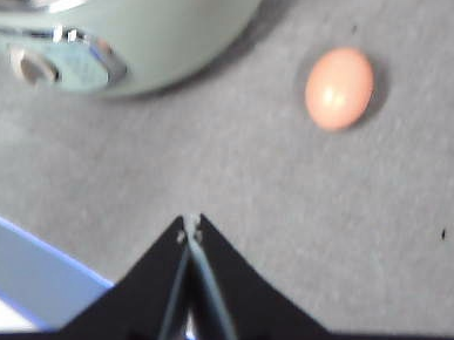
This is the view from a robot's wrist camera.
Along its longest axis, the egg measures 2.4 inches.
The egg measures 1.7 inches across.
